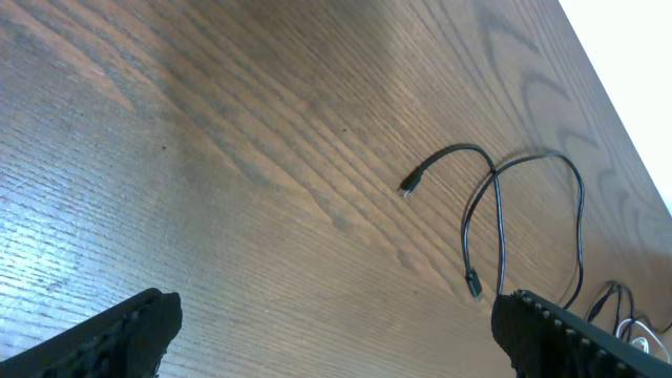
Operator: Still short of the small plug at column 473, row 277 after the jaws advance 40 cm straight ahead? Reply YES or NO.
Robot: NO
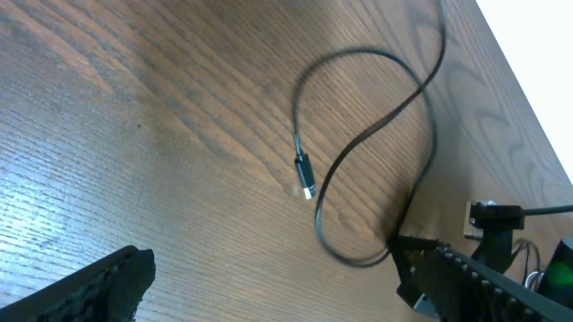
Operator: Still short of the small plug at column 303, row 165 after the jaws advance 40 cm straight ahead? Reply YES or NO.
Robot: NO
